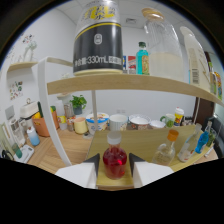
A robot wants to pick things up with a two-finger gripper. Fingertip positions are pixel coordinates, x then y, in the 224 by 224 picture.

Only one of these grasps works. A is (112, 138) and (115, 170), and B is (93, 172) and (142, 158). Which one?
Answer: A

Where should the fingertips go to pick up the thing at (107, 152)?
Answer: [[100, 152], [128, 151]]

